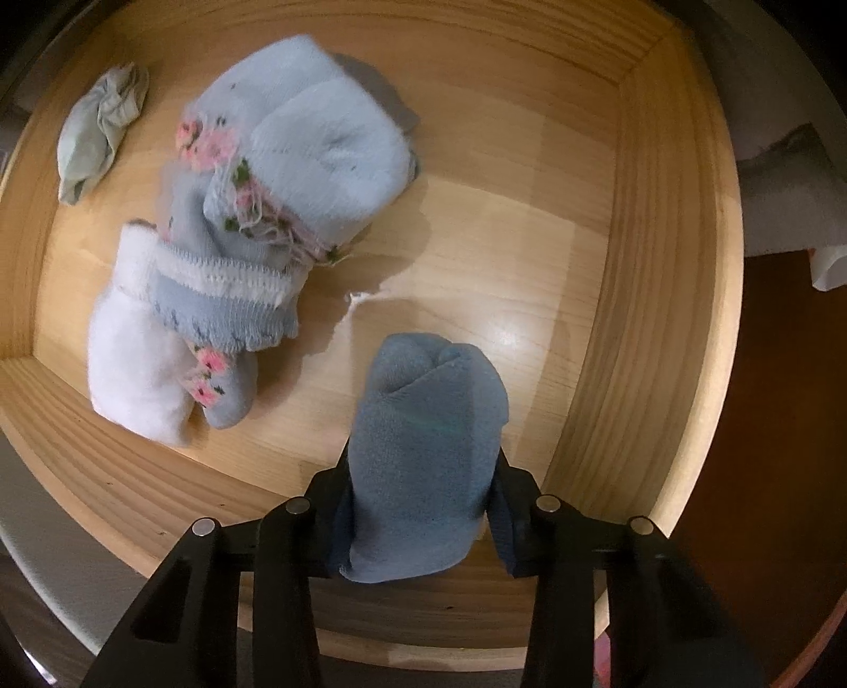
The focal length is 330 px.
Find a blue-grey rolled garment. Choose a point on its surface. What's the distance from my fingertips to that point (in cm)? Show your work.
Where the fingertips would meet: pixel (429, 455), depth ~ 12.9 cm
Blue-grey rolled garment: pixel (423, 433), depth ~ 8.7 cm
Ahead = object depth - fingertip depth = 8.7 - 12.9 = -4.2 cm
Right of the fingertips ~ -0.2 cm
Down from the fingertips ~ -1.8 cm
Total distance = sqrt(ahead**2 + right**2 + down**2) = sqrt((-4.2)**2 + (-0.2)**2 + (-1.8)**2) = 4.6 cm
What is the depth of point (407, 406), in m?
0.09
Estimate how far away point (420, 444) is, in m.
0.09
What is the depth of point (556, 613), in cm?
4.6
